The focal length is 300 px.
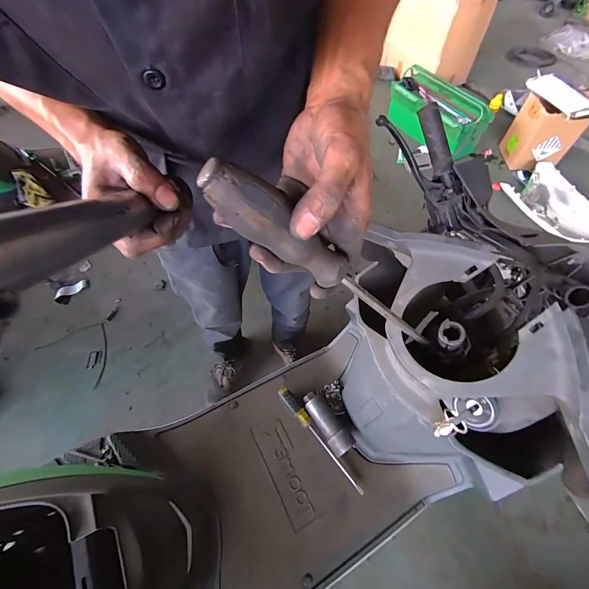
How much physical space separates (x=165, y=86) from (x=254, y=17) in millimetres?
76

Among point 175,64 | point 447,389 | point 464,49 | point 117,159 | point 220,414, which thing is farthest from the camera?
point 464,49

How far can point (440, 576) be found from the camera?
83.8 centimetres

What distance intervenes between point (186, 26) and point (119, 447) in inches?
27.98

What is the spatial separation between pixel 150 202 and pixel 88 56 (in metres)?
0.10

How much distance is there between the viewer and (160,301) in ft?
4.24

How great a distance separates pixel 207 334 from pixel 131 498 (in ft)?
1.30

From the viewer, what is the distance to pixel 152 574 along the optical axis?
41.8 cm

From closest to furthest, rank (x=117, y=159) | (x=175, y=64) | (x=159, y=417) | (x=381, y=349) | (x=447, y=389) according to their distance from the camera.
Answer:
(x=175, y=64), (x=117, y=159), (x=447, y=389), (x=381, y=349), (x=159, y=417)

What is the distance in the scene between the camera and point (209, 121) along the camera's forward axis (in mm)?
247

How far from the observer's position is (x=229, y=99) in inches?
9.17

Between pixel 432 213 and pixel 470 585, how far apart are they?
100.3 centimetres

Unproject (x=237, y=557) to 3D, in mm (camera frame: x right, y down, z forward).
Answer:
(-105, 485, 554)

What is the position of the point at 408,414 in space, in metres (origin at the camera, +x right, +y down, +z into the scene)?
(0.204, 0.215, 0.537)

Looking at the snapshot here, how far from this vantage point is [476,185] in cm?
50.8

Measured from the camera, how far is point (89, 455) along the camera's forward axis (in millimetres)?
611

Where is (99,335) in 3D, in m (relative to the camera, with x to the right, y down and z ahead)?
(-0.796, 0.166, 1.223)

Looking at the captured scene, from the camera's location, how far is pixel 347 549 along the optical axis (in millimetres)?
596

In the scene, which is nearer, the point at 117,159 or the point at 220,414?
the point at 117,159

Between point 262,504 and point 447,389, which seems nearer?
point 447,389

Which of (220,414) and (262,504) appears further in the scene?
(220,414)

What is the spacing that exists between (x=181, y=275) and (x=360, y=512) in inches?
24.04

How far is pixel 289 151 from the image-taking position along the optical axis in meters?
0.24
